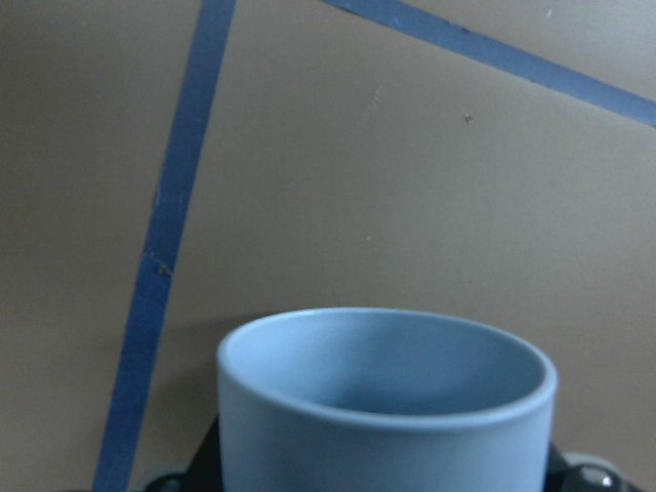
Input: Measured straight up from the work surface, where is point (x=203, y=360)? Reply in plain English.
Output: Measured up from the work surface, point (x=203, y=360) is at 0.0 inches.
